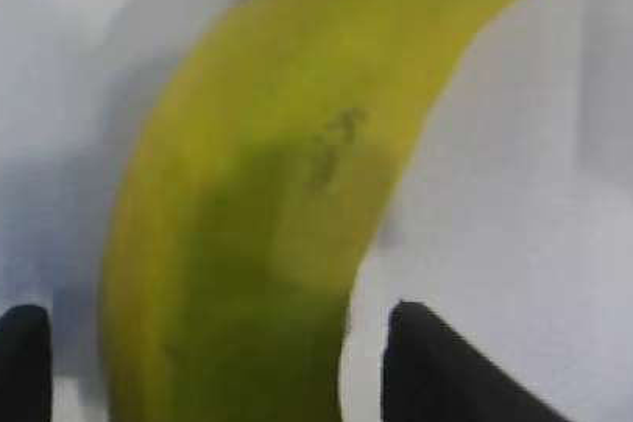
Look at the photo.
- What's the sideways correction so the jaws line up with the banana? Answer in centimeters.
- Right: 0.7 cm.
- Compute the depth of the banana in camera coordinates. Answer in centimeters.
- 9.6 cm.
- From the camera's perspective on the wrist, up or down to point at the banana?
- Up.
